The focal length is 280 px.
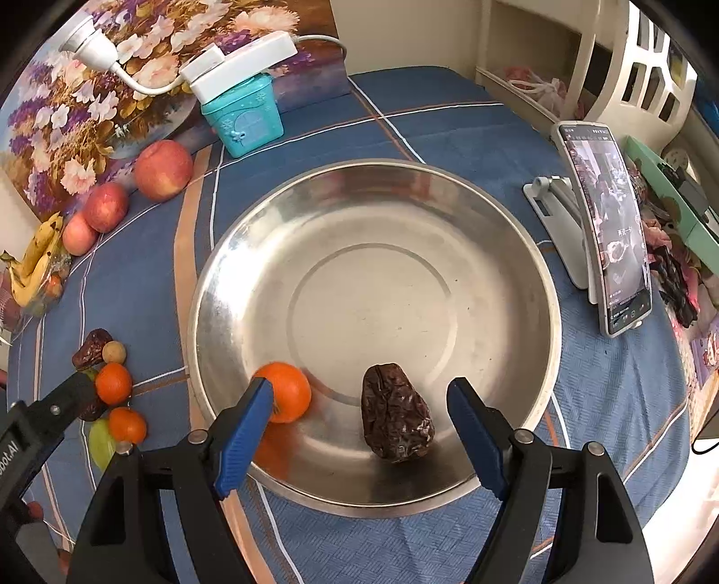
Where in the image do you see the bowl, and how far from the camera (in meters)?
(479, 247), 0.178 meters

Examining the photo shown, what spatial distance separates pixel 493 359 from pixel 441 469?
7.5 cm

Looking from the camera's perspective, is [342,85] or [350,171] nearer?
[350,171]

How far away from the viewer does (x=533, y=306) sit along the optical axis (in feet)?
0.478

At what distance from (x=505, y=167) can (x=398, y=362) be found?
0.703 ft

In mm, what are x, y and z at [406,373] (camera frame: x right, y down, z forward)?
(29, 40, 163)

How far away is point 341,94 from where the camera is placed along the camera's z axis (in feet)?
0.972

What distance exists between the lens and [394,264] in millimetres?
191

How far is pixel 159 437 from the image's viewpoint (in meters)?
0.162

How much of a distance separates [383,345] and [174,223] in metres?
0.246

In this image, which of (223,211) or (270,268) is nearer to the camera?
(270,268)

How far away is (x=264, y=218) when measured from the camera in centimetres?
19.2

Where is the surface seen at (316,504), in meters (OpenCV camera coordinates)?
(-0.021, 0.098, 0.112)

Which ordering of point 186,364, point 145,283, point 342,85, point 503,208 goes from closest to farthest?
point 503,208 < point 186,364 < point 145,283 < point 342,85

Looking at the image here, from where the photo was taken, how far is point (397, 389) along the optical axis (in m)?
0.139

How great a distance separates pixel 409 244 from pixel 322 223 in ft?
0.228

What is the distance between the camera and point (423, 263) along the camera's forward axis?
18.8 cm

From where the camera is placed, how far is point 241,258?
18.7 cm
